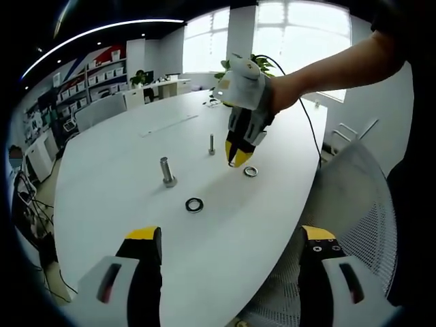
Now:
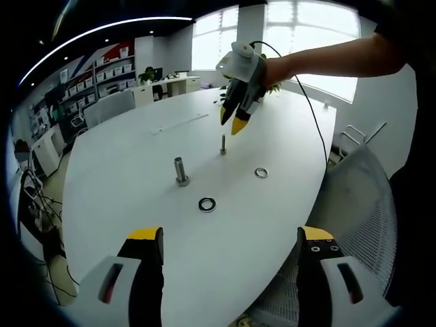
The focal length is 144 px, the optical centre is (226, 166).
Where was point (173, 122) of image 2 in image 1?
[162, 124]
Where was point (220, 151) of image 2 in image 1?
[208, 151]
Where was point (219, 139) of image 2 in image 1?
[207, 139]
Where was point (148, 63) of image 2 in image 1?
[139, 66]
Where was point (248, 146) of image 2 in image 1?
hidden
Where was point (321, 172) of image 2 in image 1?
[313, 170]
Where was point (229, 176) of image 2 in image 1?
[218, 176]
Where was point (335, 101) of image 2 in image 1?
[326, 100]
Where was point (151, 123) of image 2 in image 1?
[141, 125]
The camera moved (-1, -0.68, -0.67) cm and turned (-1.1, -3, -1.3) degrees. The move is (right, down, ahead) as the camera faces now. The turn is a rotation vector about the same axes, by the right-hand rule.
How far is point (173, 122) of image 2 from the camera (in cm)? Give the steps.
In image 1: (162, 124)
Lens distortion: too large to triangulate
Depth ≈ 60.0 cm
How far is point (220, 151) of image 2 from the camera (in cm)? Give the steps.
In image 1: (208, 151)
Lens distortion: small
Corrected for the turn = (208, 151) rotated by (1.1, 3, 1.3) degrees = (216, 148)
Disparity in x = 216 − 220 = -4 px, too small to triangulate
Depth ≈ 42.3 cm
